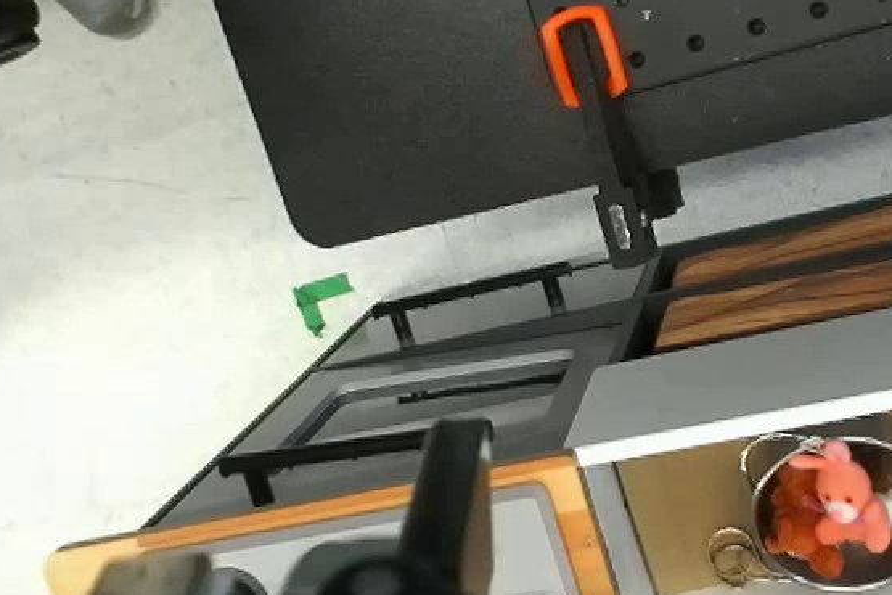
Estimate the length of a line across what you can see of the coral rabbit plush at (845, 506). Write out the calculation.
True span ≈ 6.8 cm
Opposite edges: (823, 445), (858, 542)
Span in pixels = sqrt((858 - 823)^2 + (542 - 445)^2) = 103 px
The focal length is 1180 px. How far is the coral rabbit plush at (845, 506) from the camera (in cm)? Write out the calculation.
Depth = focal length * true span / span in pixels = 1180 * 6.8 / 103 = 77.9 cm
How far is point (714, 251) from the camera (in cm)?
121.4
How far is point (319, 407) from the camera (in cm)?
106.7
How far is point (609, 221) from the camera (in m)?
0.508
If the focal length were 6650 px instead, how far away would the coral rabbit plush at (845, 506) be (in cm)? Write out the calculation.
Depth = focal length * true span / span in pixels = 6650 * 6.8 / 103 = 439.0 cm
